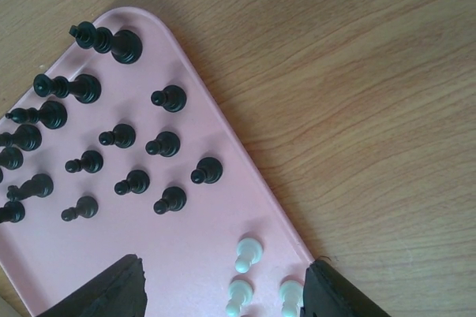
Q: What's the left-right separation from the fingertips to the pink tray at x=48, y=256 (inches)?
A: left 5.6 inches
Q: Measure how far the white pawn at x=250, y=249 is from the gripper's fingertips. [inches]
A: 3.5 inches
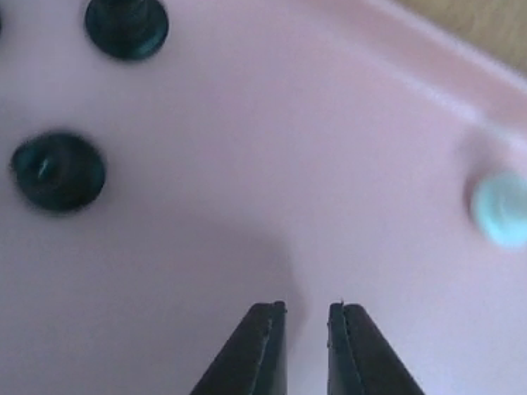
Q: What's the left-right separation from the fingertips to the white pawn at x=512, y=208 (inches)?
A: right 1.7 inches
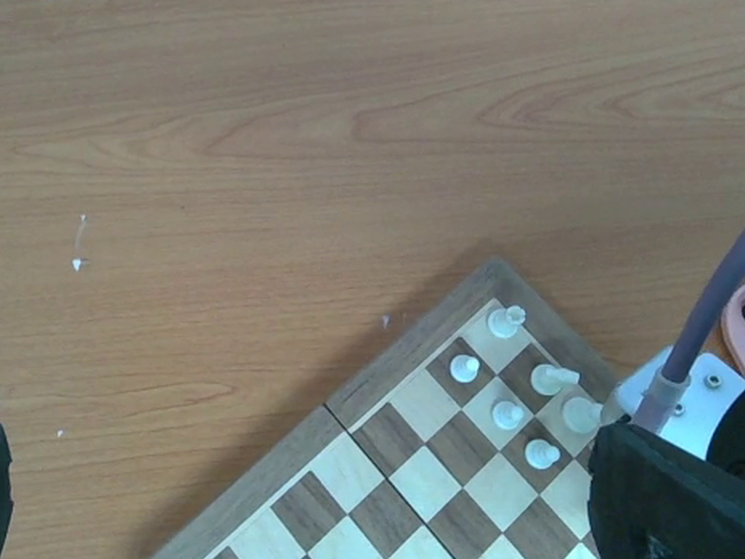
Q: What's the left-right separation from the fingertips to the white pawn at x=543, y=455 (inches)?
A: right 5.3 inches
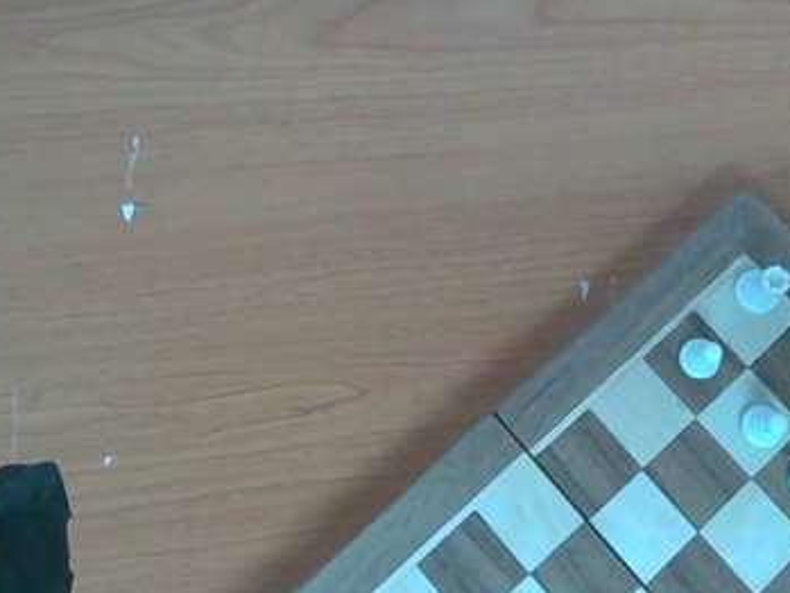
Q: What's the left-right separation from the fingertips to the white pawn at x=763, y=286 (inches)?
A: right 4.6 inches
